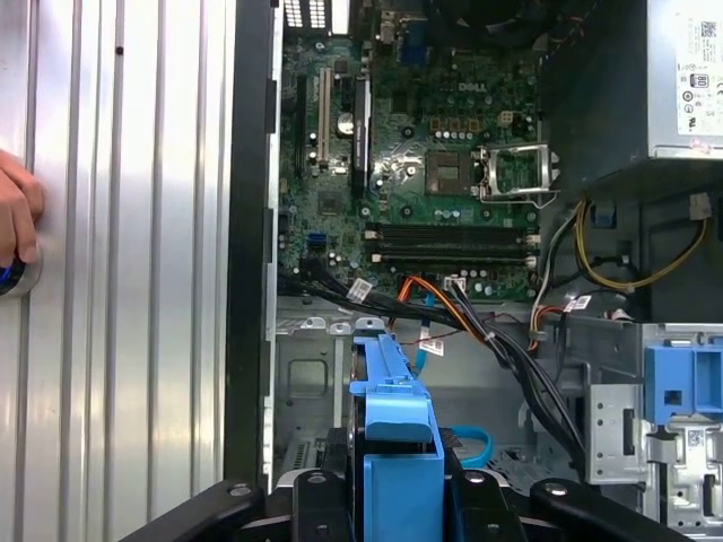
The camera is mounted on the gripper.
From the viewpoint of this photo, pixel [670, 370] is 264 millimeters away.
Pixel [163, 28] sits 431 millimeters from the camera.
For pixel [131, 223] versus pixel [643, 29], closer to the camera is pixel [643, 29].
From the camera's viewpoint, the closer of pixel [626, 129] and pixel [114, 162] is pixel [626, 129].
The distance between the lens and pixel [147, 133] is 426 millimeters.
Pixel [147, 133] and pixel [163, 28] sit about 105 millimeters from each other.
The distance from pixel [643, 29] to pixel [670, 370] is 219 millimeters.
